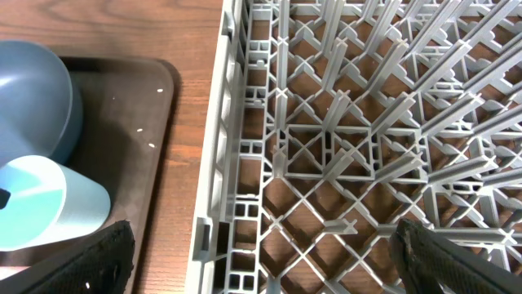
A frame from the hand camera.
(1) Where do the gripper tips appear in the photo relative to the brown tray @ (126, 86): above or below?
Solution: below
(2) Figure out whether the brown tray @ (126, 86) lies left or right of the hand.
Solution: left
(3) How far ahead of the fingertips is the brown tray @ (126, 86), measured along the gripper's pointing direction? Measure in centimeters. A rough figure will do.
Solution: 27
